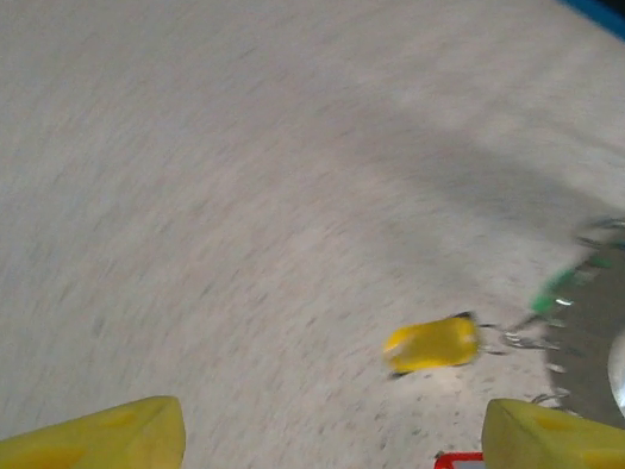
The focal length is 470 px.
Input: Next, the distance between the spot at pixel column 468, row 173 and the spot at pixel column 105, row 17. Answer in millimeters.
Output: About 367 mm.
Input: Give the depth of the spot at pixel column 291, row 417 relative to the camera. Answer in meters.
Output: About 0.283 m.
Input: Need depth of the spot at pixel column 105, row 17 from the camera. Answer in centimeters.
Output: About 44.5 cm.
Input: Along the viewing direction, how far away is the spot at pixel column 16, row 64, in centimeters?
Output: About 39.9 cm.
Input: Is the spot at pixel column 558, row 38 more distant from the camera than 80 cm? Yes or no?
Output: No.
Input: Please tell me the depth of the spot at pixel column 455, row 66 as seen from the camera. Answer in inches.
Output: About 19.0 in.
